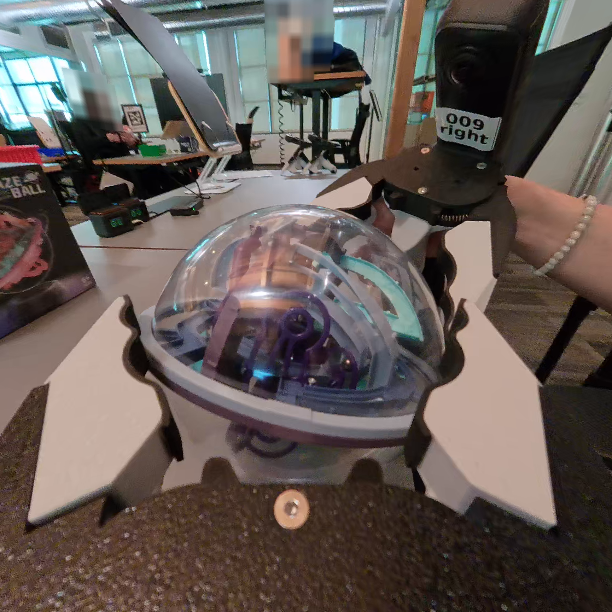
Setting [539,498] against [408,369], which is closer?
[539,498]

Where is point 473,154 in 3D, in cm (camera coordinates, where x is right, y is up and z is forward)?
(11.6, 10.5, 20.7)

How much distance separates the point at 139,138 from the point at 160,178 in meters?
1.223

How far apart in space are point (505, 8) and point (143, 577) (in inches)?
8.74

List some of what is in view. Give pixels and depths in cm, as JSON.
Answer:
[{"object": "forearm", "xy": [571, 261], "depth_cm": 25.8}, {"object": "maze ball", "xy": [296, 305], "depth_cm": 11.0}, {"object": "beige table", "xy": [28, 360], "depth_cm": 27.8}, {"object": "tablet stand", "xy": [189, 95], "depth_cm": 92.9}]

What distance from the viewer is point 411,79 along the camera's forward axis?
9.962 ft

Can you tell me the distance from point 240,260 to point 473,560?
0.363 feet

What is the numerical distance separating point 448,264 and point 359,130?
10.586 feet

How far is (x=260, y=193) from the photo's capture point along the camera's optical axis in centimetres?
103.3

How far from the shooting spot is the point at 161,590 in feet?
0.128

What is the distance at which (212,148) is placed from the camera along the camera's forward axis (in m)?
0.942

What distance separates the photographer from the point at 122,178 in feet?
9.696

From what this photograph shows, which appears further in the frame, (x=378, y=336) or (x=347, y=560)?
(x=378, y=336)

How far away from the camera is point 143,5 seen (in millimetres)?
4964

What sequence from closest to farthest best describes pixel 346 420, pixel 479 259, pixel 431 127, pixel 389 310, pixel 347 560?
pixel 347 560 → pixel 346 420 → pixel 389 310 → pixel 479 259 → pixel 431 127

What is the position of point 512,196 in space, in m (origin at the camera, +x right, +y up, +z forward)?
(0.178, 0.095, 0.258)

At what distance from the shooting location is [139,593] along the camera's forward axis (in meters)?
0.039

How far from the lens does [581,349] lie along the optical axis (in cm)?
140.1
